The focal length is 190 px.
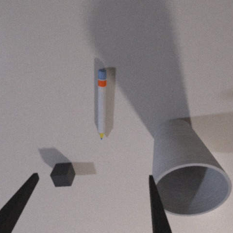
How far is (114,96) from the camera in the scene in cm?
23.7

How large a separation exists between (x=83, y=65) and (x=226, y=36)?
0.160 metres

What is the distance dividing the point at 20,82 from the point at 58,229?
317mm

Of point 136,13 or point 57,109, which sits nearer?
point 136,13

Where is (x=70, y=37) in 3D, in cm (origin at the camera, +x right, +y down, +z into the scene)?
(-4.9, -8.5, 20.8)

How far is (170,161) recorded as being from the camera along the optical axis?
17.2 cm

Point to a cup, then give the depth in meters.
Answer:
[186, 181], 0.223 meters

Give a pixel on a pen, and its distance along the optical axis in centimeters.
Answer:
(102, 101), 23.2 centimeters

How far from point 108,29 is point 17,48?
0.105 metres

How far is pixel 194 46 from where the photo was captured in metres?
0.199

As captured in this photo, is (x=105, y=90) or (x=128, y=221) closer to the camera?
(x=105, y=90)

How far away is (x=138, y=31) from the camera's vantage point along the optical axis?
0.648ft

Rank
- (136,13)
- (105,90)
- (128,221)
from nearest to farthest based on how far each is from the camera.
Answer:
1. (136,13)
2. (105,90)
3. (128,221)

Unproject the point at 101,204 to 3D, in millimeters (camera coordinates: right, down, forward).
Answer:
(-27, 161, 348)

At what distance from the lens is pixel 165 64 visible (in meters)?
0.212

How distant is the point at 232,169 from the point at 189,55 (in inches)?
7.81

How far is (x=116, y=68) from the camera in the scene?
22.0 cm

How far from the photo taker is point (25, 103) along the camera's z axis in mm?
254

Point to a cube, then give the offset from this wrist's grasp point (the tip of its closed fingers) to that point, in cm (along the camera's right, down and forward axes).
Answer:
[63,174], offset (-5.9, 3.9, 13.3)

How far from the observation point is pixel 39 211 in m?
0.374
